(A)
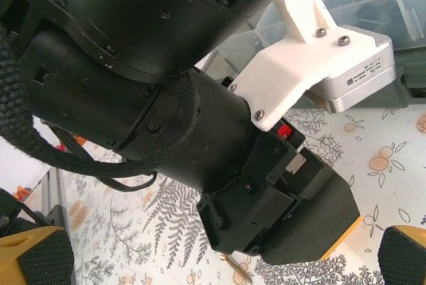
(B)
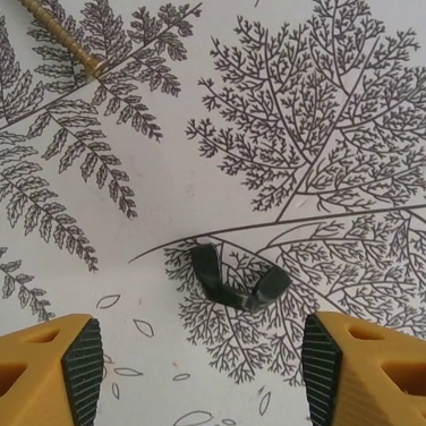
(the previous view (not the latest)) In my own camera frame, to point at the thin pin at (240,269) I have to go down.
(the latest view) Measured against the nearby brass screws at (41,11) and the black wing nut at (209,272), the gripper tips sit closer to the black wing nut.
